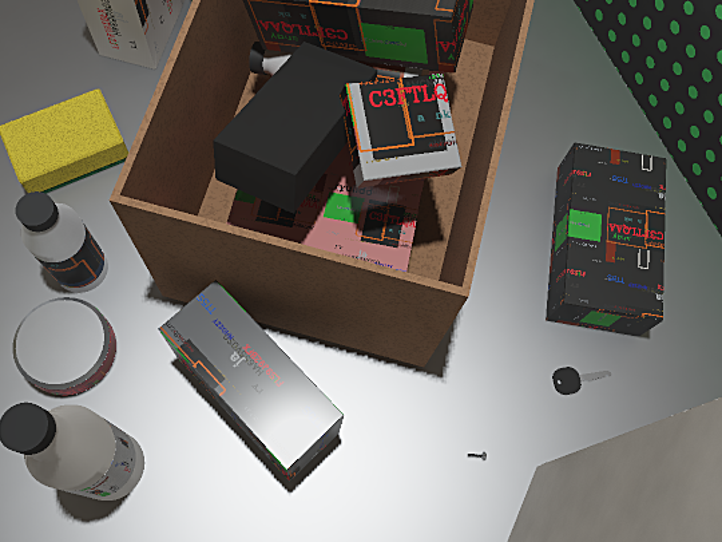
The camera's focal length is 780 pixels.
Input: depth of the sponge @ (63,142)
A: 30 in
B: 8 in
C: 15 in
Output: A: 30 in
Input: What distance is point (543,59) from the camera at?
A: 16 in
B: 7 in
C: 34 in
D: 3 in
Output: C: 34 in
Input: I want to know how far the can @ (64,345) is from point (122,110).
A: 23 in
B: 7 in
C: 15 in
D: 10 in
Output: D: 10 in
